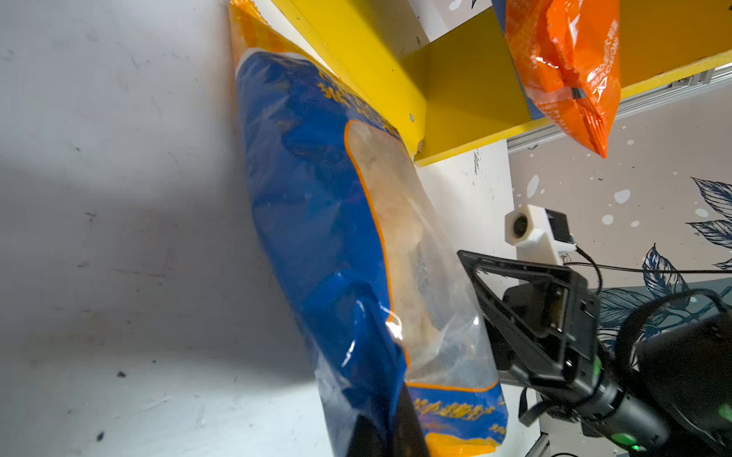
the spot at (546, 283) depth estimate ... 19.6 centimeters
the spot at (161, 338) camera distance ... 13.5 centimeters
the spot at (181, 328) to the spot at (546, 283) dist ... 21.8 centimeters
